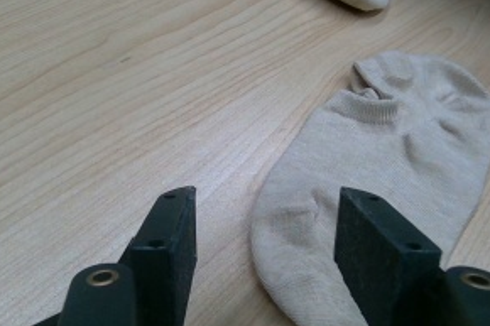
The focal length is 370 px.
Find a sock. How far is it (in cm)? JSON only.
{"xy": [396, 141], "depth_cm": 18.2}
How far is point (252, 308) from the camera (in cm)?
13.7
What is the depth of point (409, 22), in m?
0.25
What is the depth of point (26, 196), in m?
0.15
